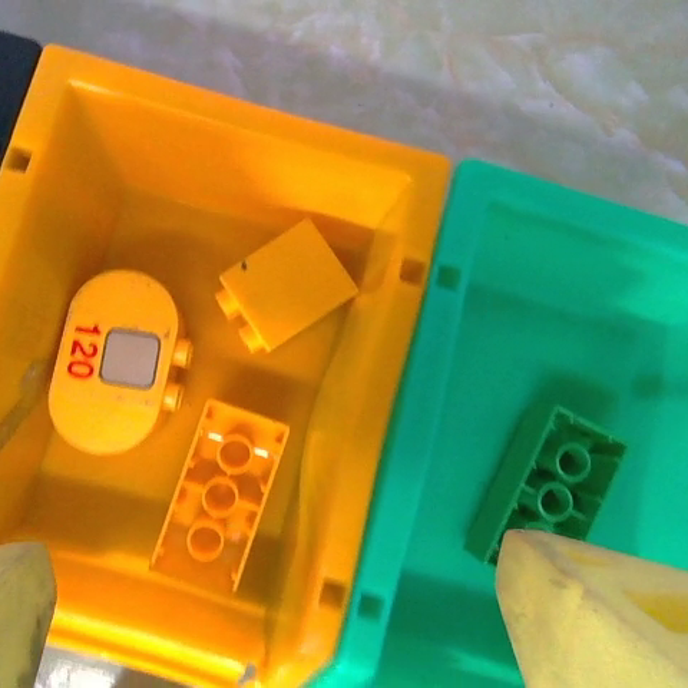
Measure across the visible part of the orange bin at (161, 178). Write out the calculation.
Physical size ≈ 17.9 cm
Opposite edges: (90, 651), (246, 103)
Size in the image = √((246 - 90)² + (651 - 103)²) = 570 px
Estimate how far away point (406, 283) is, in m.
0.153
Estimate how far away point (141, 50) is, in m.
0.237
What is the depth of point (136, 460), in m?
0.221
